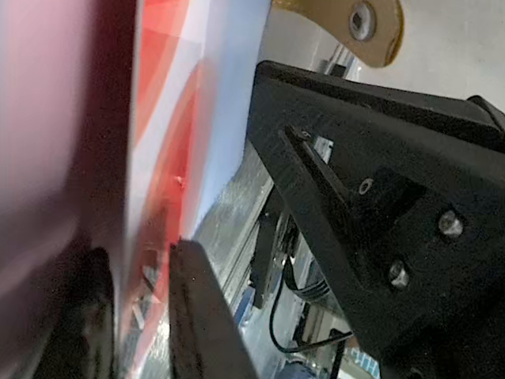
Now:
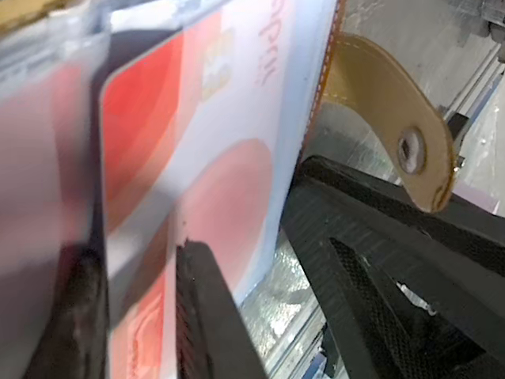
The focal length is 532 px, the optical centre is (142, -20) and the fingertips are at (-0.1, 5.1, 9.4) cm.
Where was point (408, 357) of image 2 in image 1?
[354, 226]
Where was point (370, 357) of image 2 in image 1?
[330, 227]
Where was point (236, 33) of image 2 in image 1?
out of view
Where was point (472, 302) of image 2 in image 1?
[412, 149]
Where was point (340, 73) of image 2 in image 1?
out of view
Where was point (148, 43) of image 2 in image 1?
out of view
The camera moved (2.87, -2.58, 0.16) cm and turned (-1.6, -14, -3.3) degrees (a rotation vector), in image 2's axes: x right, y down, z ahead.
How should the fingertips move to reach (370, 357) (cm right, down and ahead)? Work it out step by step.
In image 1: (330, 227)
Lens distortion: small
With the camera's turn undone = (330, 227) rotated by (1.6, 14, 3.3) degrees = (473, 254)
Parallax in x = 473 - 370 = 103 px
Pixels from centre = 473 - 142 = 331 px
Depth = (focal length * move right - pixels from centre * move ahead) / parallax = (532 * 2.87 - 331 * 0.16) / 103 = (1526.84 - 52.96) / 103 = 1473.88 / 103 = 14.3 cm
Right of the camera: about 6.2 cm
Down from the camera: about 9.5 cm
Offset = (right, down, depth) - fingertips = (6.2, 9.5, 14.3) - (-0.1, 5.1, 9.4) = (6.3, 4.4, 4.9) cm
If I closed now, would that point be between the fingertips? no
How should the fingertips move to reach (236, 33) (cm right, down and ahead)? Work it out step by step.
In image 1: out of view, so can't triangulate
Estimated depth: about 9.6 cm
Right of the camera = (x - centre x) * depth / focal length = (236 - 142) * 9.6 / 532 = 1.7 cm
Down from the camera = (y - centre y) * depth / focal length = (33 - (-20)) * 9.6 / 532 = 1.0 cm
Offset = (right, down, depth) - fingertips = (1.7, 1.0, 9.6) - (-0.1, 5.1, 9.4) = (1.8, -4.1, 0.2) cm
If I closed now, would that point be between the fingertips? no
